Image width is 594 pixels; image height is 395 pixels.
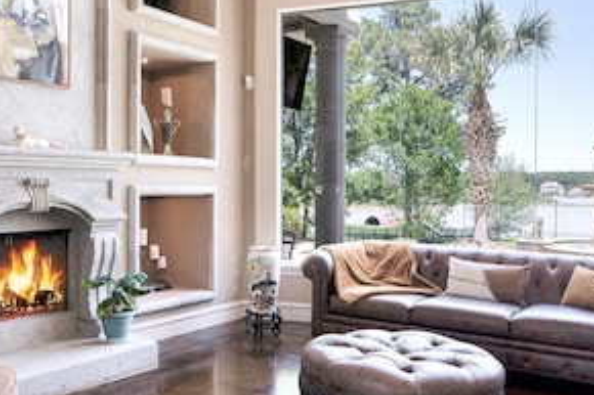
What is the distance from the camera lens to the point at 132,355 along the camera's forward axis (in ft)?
13.7

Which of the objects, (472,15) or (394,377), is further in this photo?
(472,15)

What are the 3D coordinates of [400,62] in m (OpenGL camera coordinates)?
(1.09, 1.48, -6.93)

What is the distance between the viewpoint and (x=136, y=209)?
496 cm

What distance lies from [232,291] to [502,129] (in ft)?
10.1

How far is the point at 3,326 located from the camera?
156 inches

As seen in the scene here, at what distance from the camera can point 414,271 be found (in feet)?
17.6

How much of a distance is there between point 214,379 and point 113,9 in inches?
117

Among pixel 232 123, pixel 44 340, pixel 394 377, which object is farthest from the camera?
pixel 232 123

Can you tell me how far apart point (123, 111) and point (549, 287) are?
354cm

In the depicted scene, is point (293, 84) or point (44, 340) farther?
point (293, 84)

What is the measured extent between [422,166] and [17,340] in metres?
4.47

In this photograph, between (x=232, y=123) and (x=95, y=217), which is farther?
(x=232, y=123)

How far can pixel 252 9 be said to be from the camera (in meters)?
6.23

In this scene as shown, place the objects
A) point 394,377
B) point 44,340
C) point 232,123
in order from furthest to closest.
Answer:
point 232,123, point 44,340, point 394,377

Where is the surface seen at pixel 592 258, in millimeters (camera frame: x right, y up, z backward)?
(2112, -450, -4803)

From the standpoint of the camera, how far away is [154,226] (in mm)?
6079

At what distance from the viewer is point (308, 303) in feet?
20.1

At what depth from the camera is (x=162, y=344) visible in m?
5.02

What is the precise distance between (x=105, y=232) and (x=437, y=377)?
8.84 ft

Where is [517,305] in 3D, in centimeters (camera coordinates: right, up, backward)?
(158, -80, -477)

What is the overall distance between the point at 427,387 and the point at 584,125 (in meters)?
3.89

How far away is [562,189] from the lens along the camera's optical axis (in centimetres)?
598
